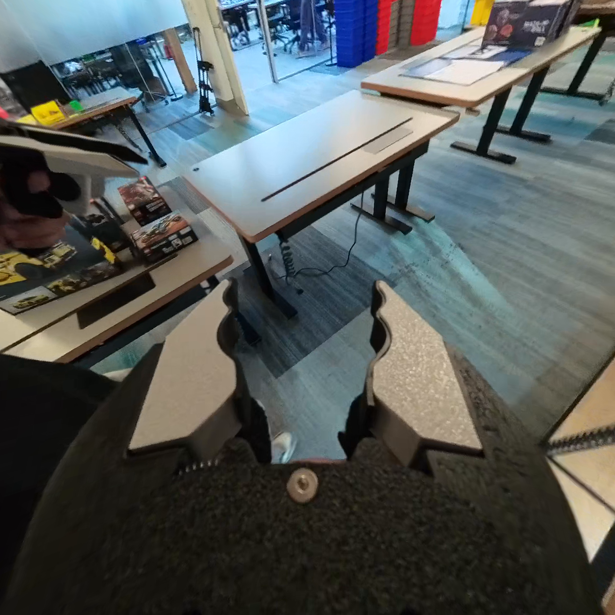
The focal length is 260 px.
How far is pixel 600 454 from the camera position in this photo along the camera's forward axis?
919 millimetres

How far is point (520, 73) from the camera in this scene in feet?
4.313

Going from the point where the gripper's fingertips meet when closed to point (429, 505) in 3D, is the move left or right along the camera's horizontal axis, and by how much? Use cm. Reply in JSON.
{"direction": "right", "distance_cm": 2.3}

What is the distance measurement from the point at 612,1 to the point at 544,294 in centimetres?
209.4

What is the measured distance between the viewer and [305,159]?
121.3 cm

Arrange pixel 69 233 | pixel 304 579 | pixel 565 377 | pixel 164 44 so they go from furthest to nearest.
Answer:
1. pixel 164 44
2. pixel 565 377
3. pixel 69 233
4. pixel 304 579

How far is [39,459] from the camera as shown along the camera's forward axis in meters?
0.172

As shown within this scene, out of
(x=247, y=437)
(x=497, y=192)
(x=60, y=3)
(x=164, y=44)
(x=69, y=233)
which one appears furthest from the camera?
(x=164, y=44)

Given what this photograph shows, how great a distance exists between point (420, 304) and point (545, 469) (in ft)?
5.120

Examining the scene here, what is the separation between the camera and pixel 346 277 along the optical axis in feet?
5.564

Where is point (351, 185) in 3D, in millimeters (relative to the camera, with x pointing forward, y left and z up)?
(1147, -197, 540)

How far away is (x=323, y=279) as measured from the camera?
1.714 meters

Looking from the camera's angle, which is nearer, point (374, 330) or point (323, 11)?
point (374, 330)

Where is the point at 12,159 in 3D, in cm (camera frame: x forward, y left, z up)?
(20.5, 23.5, 11.8)

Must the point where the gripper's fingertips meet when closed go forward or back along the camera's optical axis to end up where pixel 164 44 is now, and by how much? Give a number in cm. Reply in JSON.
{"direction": "forward", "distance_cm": 413.7}

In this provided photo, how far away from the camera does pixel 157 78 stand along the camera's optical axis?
179.02 inches

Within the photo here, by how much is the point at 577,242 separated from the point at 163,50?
6368 mm

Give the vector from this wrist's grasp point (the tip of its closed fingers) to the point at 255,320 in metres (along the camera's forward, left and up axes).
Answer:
(1.448, 0.324, -0.094)

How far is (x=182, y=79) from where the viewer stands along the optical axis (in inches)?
191.04

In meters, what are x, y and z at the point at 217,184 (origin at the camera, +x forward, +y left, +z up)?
(1.191, 0.415, 0.565)

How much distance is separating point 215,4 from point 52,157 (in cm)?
434.3

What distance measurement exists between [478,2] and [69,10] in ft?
19.704

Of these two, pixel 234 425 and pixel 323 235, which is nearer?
pixel 234 425

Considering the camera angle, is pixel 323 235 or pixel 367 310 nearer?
pixel 367 310

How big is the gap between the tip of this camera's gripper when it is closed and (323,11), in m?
7.059

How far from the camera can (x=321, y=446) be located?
1143mm

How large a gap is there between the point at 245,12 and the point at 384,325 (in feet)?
21.017
